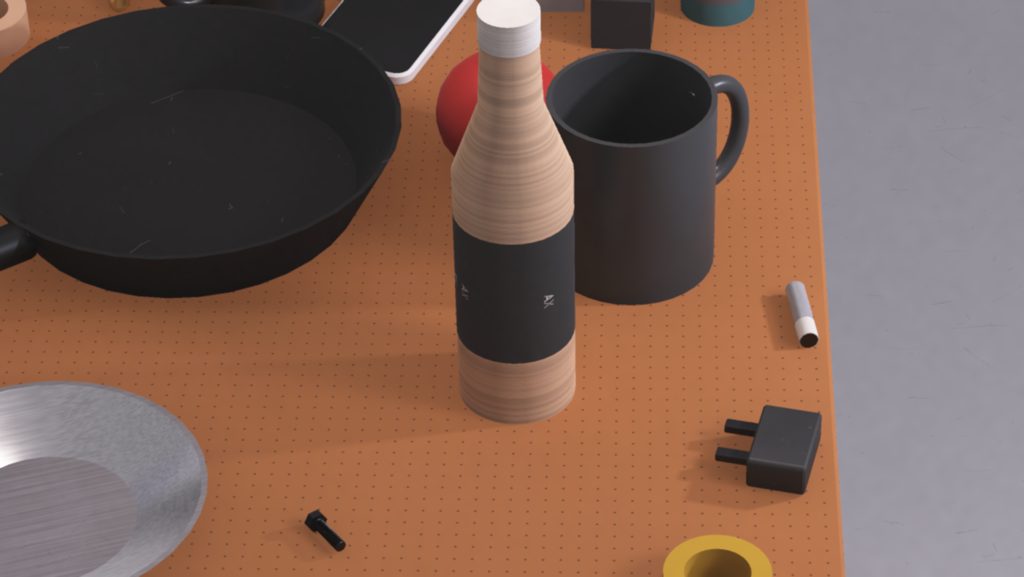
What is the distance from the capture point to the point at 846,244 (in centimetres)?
296.9

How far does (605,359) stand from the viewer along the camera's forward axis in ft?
5.486

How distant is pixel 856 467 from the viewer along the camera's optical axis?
272.6 cm

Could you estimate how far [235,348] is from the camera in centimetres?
168.5

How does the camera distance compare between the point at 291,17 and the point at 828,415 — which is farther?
the point at 291,17

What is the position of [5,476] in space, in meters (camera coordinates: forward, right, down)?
(1.604, -0.252, 0.093)

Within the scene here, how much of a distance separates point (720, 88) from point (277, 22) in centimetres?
28.5

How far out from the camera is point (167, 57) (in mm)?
1861

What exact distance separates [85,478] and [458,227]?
22.5cm

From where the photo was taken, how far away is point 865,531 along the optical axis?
2.664 meters

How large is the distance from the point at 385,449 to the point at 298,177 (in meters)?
0.233

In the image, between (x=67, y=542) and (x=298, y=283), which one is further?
(x=298, y=283)

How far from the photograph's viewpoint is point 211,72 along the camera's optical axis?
1863mm

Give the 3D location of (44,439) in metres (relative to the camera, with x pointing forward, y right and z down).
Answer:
(1.618, -0.235, 0.076)

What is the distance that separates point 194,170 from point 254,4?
137 mm

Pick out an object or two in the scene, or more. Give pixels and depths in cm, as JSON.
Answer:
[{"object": "pan", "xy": [189, 148], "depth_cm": 181.9}, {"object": "mug", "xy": [648, 185], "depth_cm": 165.9}]

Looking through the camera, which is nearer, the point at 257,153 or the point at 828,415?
the point at 828,415

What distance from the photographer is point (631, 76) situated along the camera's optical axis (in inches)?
67.75
